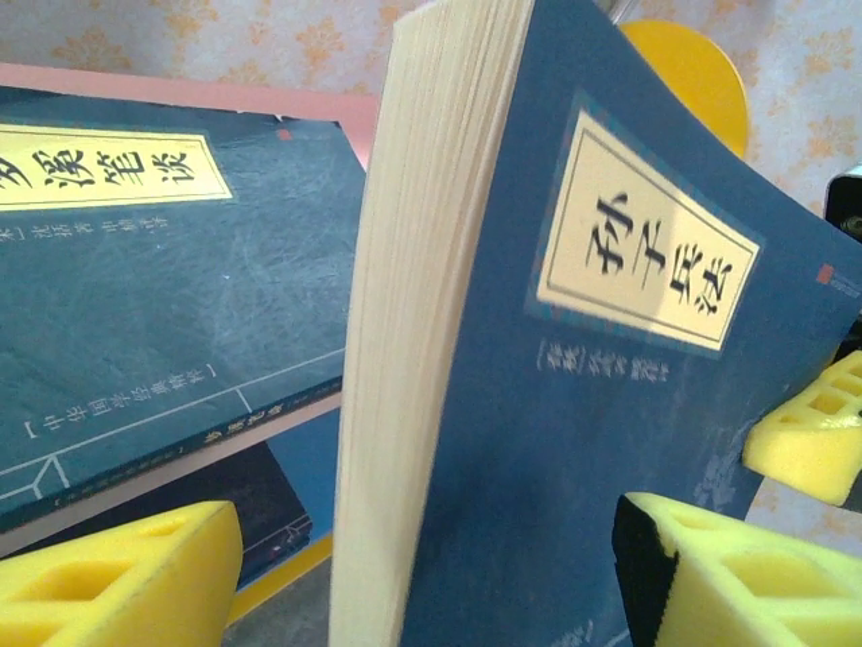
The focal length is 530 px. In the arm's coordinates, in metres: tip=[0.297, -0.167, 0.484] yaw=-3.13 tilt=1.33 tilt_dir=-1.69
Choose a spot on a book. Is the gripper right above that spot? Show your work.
Book: at (587, 297)
Going straight down, the gripper lands at: (431, 520)
Error right in the picture ≈ 0.010 m
Error up in the picture ≈ 0.026 m
Picture right, in the arm's axes = (cos(yaw), sin(yaw)) = (cos(-3.13), sin(-3.13)) = (-1.000, -0.012)
Picture up, in the arm's axes = (-sin(yaw), cos(yaw)) = (0.012, -1.000)
Move = error right · picture right + error up · picture up = 0.010 · (-1.000, -0.012) + 0.026 · (0.012, -1.000) = (-0.010, -0.026) m
Goal = tip + move = (0.297, -0.167) + (-0.010, -0.026) = (0.287, -0.193) m
Length of the move = √((-0.010)² + (-0.026)²) = 0.028 m
Lined up (within 0.02 m)? 0.028 ≥ 0.02, so no
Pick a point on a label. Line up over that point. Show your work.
Label: at (51, 167)
Going straight down, the gripper lands at: (431, 520)
Error right in the picture ≈ -0.114 m
Error up in the picture ≈ 0.109 m
Picture right, in the arm's axes = (cos(yaw), sin(yaw)) = (cos(-3.13), sin(-3.13)) = (-1.000, -0.012)
Picture up, in the arm's axes = (-sin(yaw), cos(yaw)) = (0.012, -1.000)
Move = error right · picture right + error up · picture up = -0.114 · (-1.000, -0.012) + 0.109 · (0.012, -1.000) = (0.115, -0.108) m
Goal = tip + move = (0.297, -0.167) + (0.115, -0.108) = (0.412, -0.275) m
Length of the move = √(0.115² + (-0.108)²) = 0.158 m
Lined up to begin with (within 0.02 m)? 0.158 ≥ 0.02, so no
